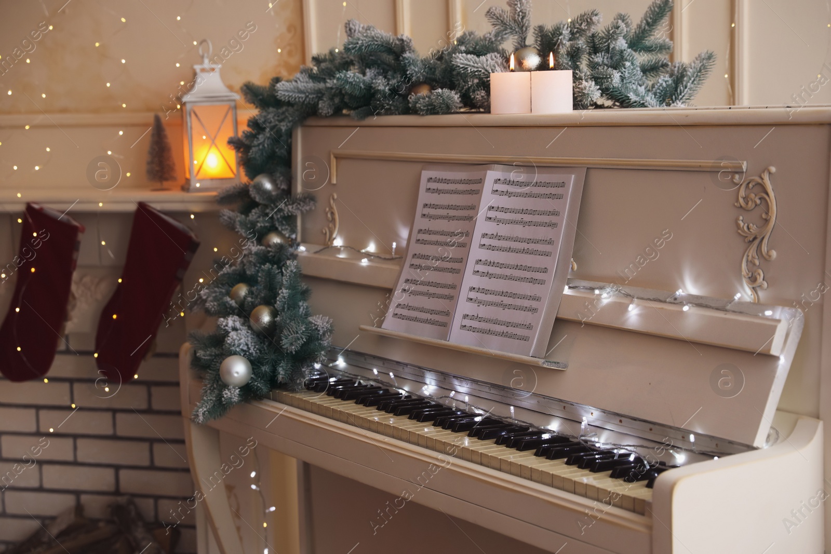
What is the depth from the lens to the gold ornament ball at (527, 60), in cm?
173.1
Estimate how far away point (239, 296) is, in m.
1.92
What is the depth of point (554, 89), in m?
1.61
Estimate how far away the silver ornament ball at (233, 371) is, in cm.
173.2
